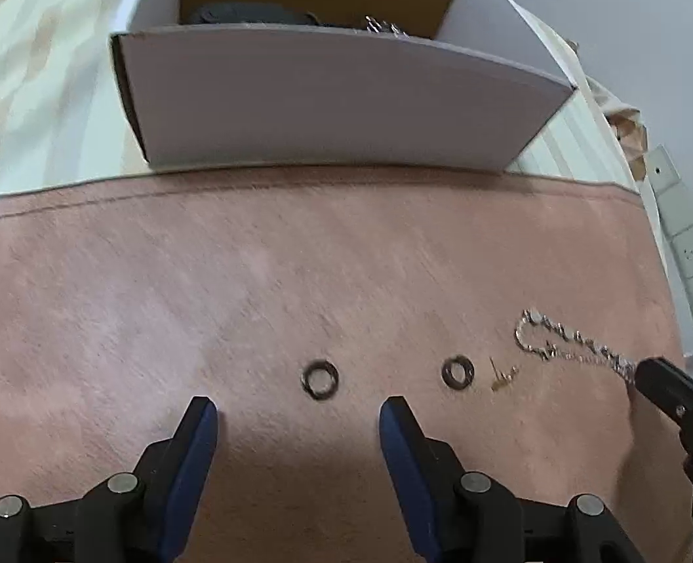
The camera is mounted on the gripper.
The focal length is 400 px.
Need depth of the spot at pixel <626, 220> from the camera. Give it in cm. It's roughly 23.0 cm from the lens.
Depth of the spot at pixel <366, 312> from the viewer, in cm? The depth is 15.4 cm.
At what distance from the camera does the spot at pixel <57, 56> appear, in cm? That's 16.1 cm.
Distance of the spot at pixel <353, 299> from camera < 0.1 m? no
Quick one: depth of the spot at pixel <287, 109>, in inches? About 5.5 in.
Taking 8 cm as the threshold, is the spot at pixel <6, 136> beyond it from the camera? yes
